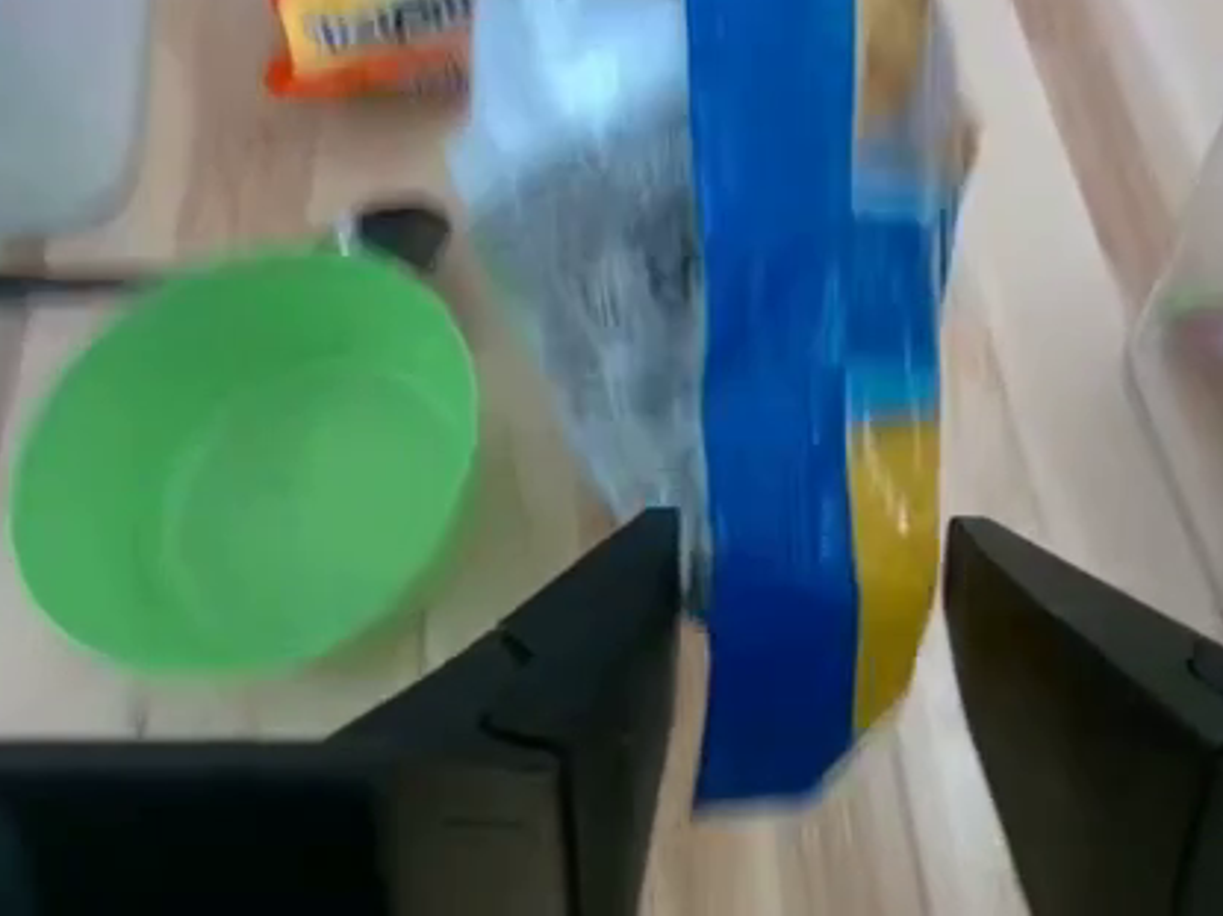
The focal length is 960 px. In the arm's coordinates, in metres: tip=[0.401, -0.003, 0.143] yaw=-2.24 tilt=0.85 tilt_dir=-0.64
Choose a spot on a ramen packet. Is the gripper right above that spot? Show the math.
Ramen packet: at (711, 151)
Where the gripper would land: (821, 548)
Error right in the image ≈ -0.011 m
Error up in the image ≈ 0.026 m
Image right, in the arm's axes = (cos(yaw), sin(yaw)) = (cos(-2.24), sin(-2.24)) = (-0.620, -0.784)
Image up, in the arm's axes = (-sin(yaw), cos(yaw)) = (0.784, -0.620)
Move = error right × image right + error up × image up = -0.011 × (-0.620, -0.784) + 0.026 × (0.784, -0.620) = (0.027, -0.007) m
Target = tip + move = (0.401, -0.003) + (0.027, -0.007) = (0.428, -0.010) m
Length of the move = √(0.027² + (-0.007)²) = 0.028 m
Lined up (within 0.02 m)? 0.028 ≥ 0.02, so no
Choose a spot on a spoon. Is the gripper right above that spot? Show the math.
Spoon: at (405, 228)
Where the gripper would land: (821, 548)
Error right in the image ≈ -0.114 m
Error up in the image ≈ 0.146 m
Image right, in the arm's axes = (cos(yaw), sin(yaw)) = (cos(-2.24), sin(-2.24)) = (-0.620, -0.784)
Image up, in the arm's axes = (-sin(yaw), cos(yaw)) = (0.784, -0.620)
Move = error right × image right + error up × image up = -0.114 × (-0.620, -0.784) + 0.146 × (0.784, -0.620) = (0.185, -0.001) m
Target = tip + move = (0.401, -0.003) + (0.185, -0.001) = (0.586, -0.004) m
Length of the move = √(0.185² + (-0.001)²) = 0.185 m
Lined up (within 0.02 m)? 0.185 ≥ 0.02, so no
